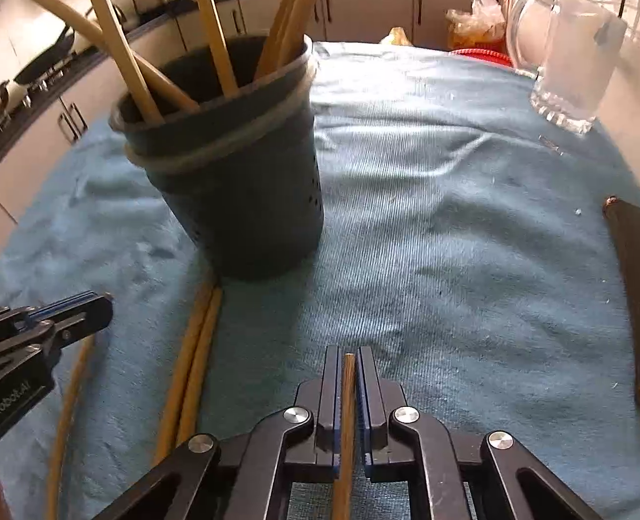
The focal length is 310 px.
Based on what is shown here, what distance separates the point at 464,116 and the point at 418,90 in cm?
5.9

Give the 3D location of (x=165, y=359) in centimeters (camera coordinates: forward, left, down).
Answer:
(14.1, 8.3, 5.1)

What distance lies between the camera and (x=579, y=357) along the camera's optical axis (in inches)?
4.37

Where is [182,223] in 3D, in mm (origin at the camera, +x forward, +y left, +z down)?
(129, 63, -17)

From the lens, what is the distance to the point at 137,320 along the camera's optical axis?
15.5cm

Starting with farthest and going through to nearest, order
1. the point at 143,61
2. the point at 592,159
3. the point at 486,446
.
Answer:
the point at 592,159 → the point at 143,61 → the point at 486,446

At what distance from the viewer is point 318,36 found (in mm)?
1086

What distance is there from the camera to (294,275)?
0.524 feet

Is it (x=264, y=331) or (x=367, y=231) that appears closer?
(x=264, y=331)

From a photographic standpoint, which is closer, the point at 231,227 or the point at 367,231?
the point at 231,227

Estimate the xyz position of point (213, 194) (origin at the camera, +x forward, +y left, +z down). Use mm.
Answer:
(104, 39, -24)

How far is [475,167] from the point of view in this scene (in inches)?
7.43

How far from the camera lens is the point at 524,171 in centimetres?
18.4

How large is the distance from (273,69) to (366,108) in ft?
0.527

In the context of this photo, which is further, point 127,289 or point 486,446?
point 127,289

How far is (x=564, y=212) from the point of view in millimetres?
161

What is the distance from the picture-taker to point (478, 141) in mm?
205

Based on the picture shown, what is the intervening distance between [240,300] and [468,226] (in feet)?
0.441

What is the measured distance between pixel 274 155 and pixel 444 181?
12.6 cm

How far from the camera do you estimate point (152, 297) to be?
163 millimetres

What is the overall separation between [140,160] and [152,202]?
0.442 feet

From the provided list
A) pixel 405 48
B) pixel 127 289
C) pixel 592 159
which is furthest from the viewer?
pixel 405 48

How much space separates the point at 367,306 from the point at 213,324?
0.257 feet
